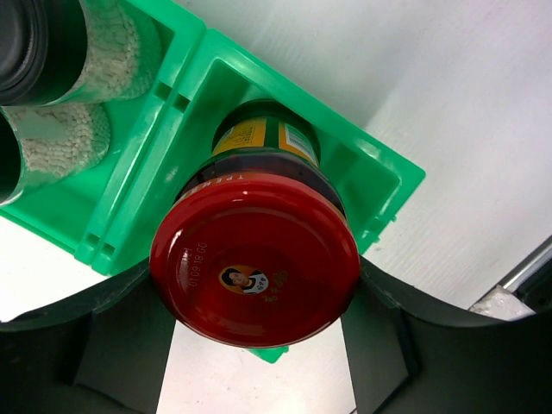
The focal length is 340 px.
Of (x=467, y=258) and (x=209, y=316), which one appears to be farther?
(x=467, y=258)

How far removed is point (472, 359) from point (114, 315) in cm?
7.7

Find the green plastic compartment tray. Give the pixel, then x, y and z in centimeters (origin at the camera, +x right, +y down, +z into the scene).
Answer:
(379, 185), at (5.5, -1.4, 17.3)

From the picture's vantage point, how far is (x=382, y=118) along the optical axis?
22.4cm

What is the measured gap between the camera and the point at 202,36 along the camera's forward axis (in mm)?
144

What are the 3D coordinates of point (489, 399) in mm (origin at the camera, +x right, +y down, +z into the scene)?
(31, 27, 48)

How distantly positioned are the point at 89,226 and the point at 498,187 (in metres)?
0.264

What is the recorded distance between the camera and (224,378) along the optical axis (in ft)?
1.019

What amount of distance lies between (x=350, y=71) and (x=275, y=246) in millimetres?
162

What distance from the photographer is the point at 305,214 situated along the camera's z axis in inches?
3.66

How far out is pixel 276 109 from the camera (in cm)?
17.3

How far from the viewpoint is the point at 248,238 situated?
3.82 inches

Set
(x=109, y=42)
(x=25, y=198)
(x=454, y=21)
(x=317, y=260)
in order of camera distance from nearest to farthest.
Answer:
(x=317, y=260)
(x=109, y=42)
(x=454, y=21)
(x=25, y=198)

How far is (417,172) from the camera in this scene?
15.9 cm

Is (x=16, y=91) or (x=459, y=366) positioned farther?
(x=16, y=91)

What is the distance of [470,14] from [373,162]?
12.7cm

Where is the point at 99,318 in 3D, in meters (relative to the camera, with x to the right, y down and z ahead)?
(-0.040, 0.024, 0.077)

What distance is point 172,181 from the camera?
18.8 centimetres
